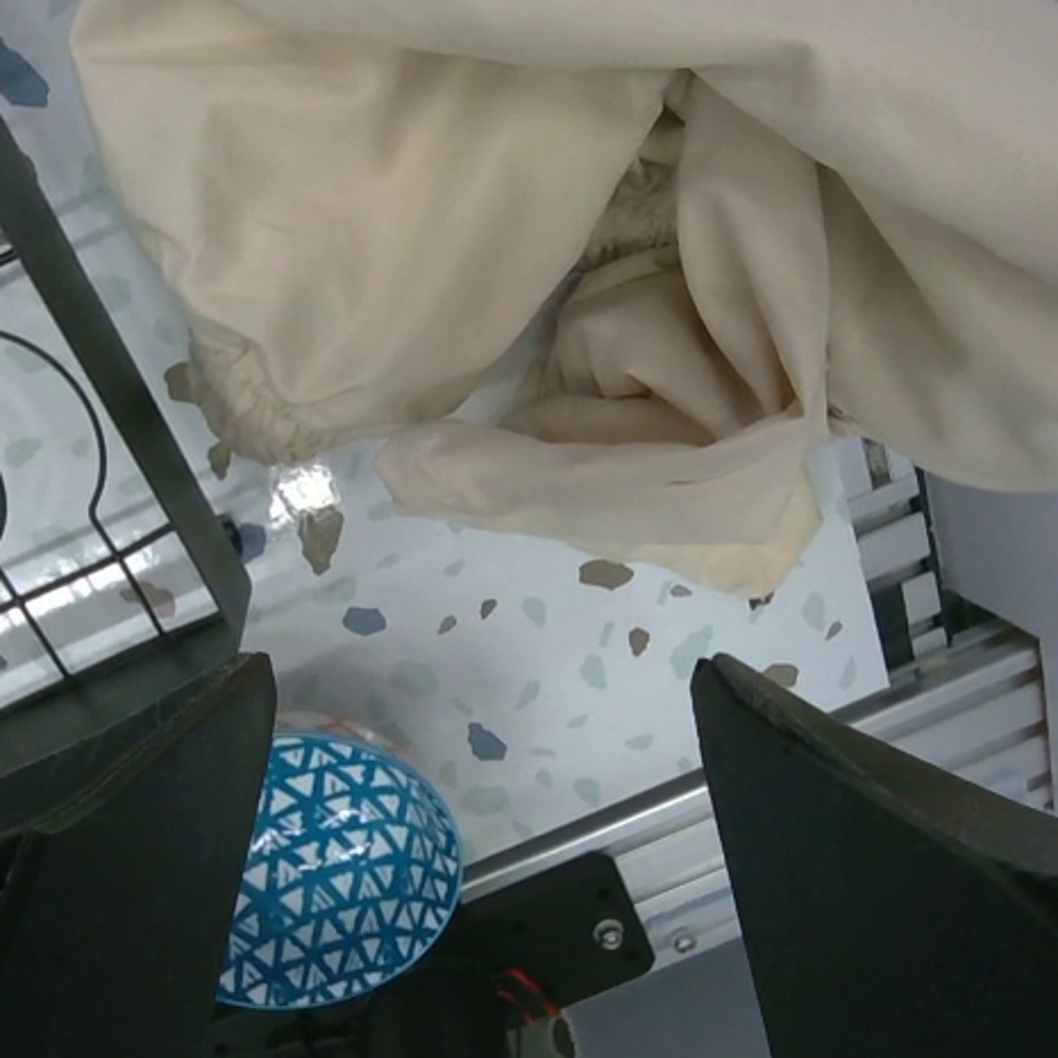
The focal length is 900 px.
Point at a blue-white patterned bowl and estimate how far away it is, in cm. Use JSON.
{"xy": [350, 875], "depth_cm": 35.3}
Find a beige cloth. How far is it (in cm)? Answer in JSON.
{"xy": [927, 203], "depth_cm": 16.2}
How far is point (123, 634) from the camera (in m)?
0.321
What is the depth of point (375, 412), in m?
0.241
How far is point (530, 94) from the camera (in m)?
0.205
